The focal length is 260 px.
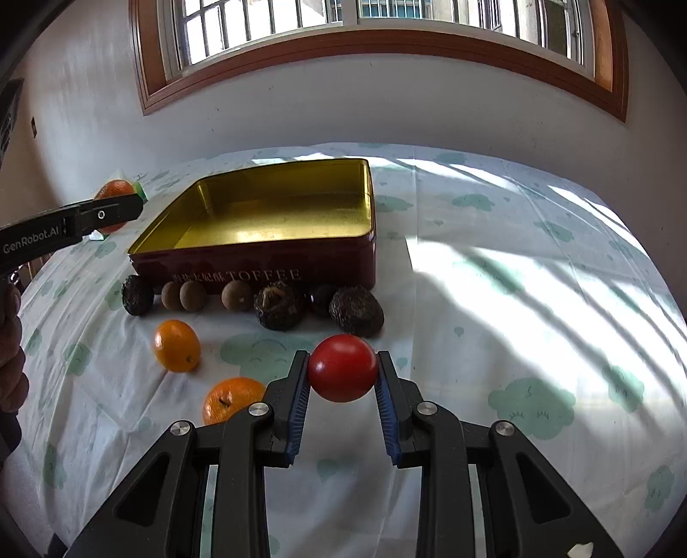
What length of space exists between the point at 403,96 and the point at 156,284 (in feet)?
2.028

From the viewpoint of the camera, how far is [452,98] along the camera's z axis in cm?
45.2

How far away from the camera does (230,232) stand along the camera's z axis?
284mm

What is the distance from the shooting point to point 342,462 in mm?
119

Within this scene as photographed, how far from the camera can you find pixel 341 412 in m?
0.139

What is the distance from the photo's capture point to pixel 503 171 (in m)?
0.382

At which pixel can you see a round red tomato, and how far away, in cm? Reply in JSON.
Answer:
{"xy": [342, 368], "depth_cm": 9.9}

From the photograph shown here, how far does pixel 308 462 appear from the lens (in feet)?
0.392

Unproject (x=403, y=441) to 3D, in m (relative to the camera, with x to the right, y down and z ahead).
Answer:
(0.018, 0.045, 0.069)

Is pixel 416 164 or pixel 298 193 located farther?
pixel 416 164

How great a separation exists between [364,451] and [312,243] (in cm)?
13.1

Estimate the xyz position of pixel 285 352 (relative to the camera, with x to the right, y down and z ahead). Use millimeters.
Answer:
(-38, 40, 171)

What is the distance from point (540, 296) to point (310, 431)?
0.211 metres

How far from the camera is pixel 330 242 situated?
172mm

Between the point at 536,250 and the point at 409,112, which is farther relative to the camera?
the point at 409,112

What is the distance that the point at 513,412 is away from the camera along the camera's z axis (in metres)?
0.124

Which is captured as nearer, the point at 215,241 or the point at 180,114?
the point at 215,241

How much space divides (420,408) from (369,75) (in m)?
0.671
